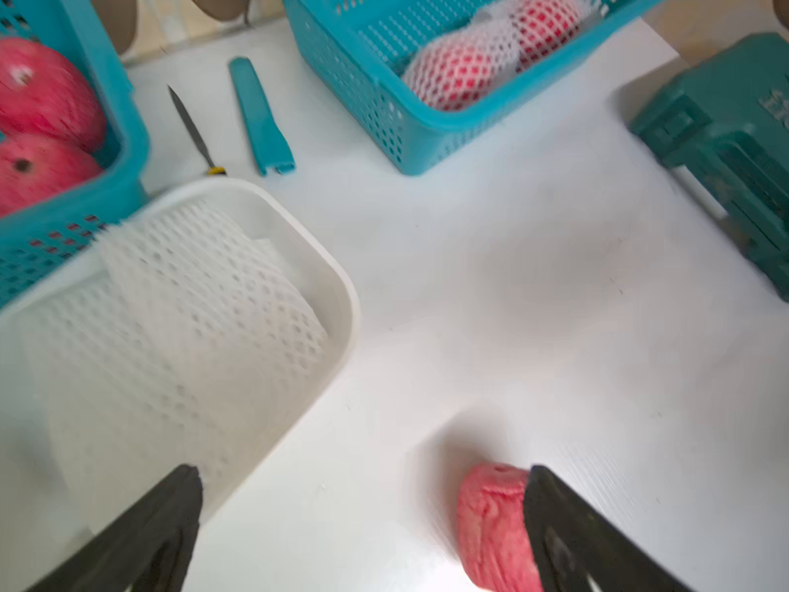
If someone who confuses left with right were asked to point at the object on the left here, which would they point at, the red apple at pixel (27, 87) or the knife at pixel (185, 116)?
the knife
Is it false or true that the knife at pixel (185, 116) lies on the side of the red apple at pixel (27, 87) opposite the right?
false
